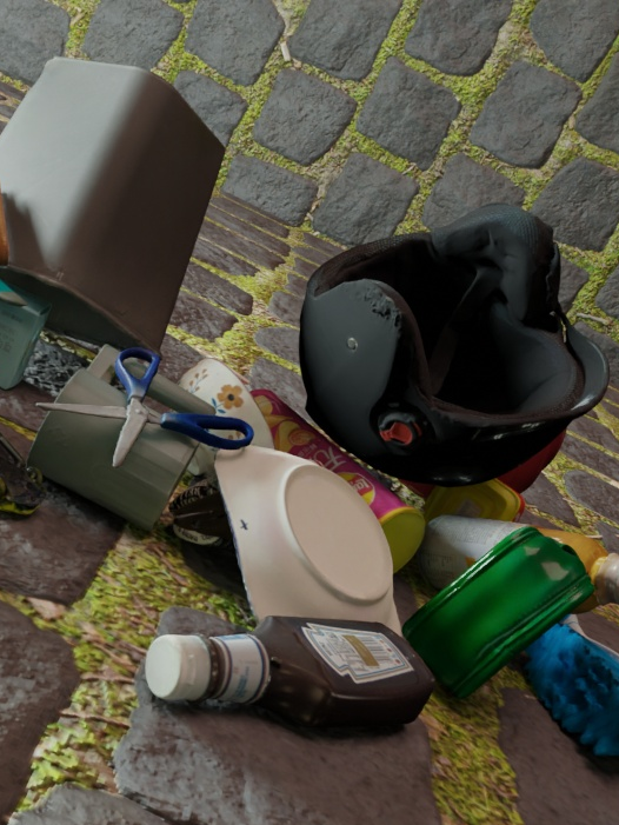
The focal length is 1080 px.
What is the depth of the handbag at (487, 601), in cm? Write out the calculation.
Edges: (426, 665), (570, 547)
Physical size across the line of sight: about 13.5 cm
Apparent size = sqrt((570 - 426)^2 + (665 - 547)^2) = 186 px
Depth = focal length * physical size / apparent size = 1080 * 13.5 / 186 = 78.4 cm
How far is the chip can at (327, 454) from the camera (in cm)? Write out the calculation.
Edges: (252, 389), (414, 555)
Physical size across the line of sight: about 20.5 cm
Apparent size = sqrt((414 - 252)^2 + (555 - 389)^2) = 232 px
Depth = focal length * physical size / apparent size = 1080 * 20.5 / 232 = 95.4 cm
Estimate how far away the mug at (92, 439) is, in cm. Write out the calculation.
Edges: (54, 399), (185, 472)
Physical size across the line of sight: about 11.1 cm
Apparent size = sqrt((185 - 54)^2 + (472 - 399)^2) = 150 px
Depth = focal length * physical size / apparent size = 1080 * 11.1 / 150 = 79.9 cm
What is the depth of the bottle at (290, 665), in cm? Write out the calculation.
Edges: (144, 663), (435, 683)
Physical size across the line of sight: about 17.7 cm
Apparent size = sqrt((435 - 144)^2 + (683 - 663)^2) = 292 px
Depth = focal length * physical size / apparent size = 1080 * 17.7 / 292 = 65.5 cm
